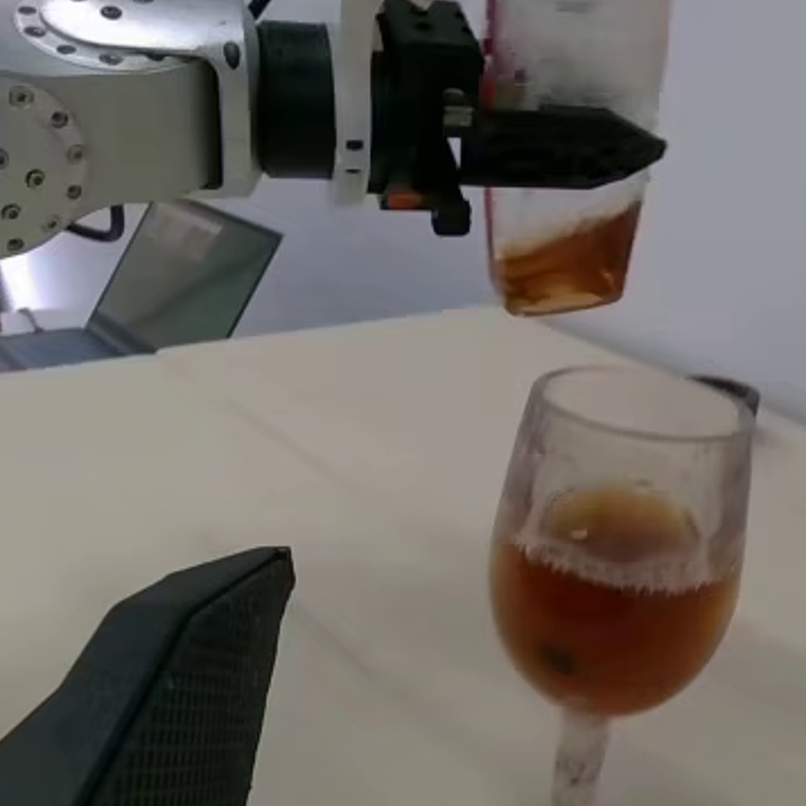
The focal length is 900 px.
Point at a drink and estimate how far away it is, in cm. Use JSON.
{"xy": [612, 608], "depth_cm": 21.6}
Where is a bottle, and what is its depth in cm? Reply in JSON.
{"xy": [576, 14], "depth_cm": 27.5}
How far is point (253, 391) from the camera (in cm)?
70.6
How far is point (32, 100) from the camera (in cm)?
24.9
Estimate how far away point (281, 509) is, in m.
0.538
